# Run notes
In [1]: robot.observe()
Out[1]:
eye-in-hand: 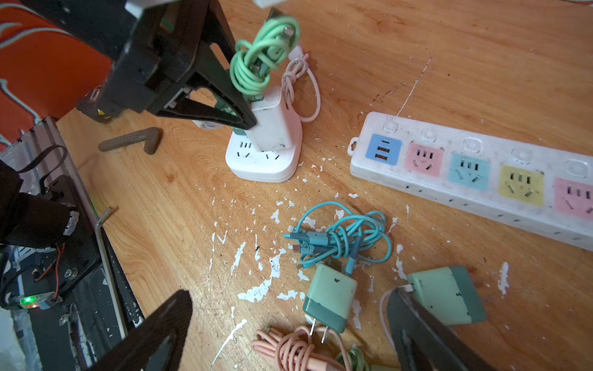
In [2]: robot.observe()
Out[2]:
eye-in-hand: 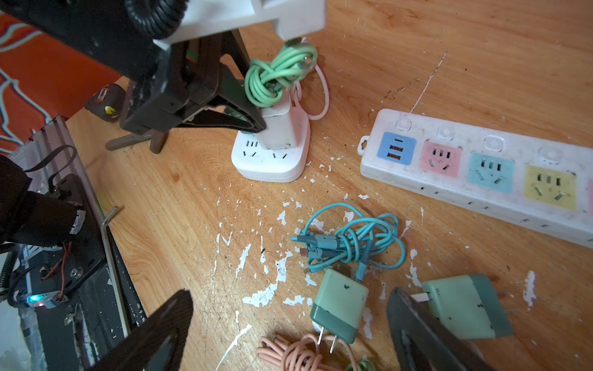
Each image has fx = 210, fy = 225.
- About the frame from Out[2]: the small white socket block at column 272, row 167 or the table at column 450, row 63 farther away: the table
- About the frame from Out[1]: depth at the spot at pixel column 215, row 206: 29 centimeters
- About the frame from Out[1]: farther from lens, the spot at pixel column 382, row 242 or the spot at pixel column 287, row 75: the spot at pixel column 287, row 75
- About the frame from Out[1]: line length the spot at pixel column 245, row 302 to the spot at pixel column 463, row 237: 24 centimeters
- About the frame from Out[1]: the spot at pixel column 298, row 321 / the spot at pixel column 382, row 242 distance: 12 centimeters
